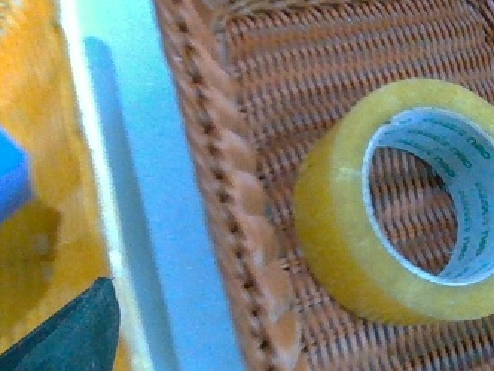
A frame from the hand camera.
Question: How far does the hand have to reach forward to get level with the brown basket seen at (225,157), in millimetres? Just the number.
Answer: 131

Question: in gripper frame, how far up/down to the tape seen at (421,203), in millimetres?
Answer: 104 down

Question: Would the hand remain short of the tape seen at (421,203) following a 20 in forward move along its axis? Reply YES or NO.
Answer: NO

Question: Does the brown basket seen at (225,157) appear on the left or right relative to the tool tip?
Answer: left

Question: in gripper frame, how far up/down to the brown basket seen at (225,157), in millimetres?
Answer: 41 down

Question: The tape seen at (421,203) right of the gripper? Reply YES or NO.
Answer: YES

